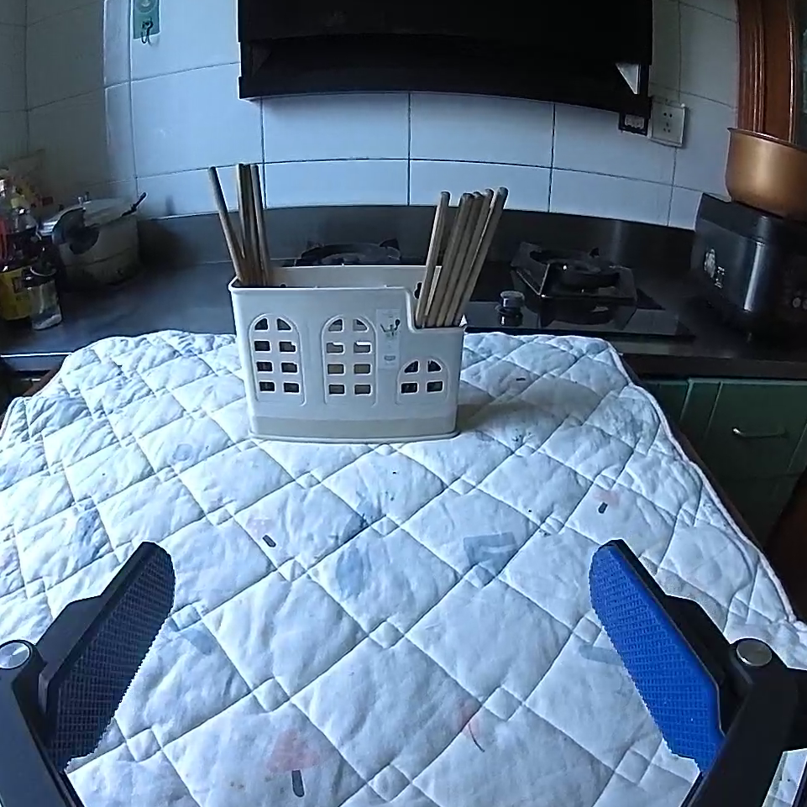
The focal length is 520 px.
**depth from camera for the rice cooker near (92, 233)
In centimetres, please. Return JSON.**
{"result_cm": 92.2}

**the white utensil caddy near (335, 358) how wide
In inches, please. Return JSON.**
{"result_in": 7.4}

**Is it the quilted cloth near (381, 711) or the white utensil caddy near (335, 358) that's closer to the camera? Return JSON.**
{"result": "quilted cloth"}

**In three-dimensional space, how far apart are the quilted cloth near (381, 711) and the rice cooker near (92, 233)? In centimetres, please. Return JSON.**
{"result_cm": 104.1}

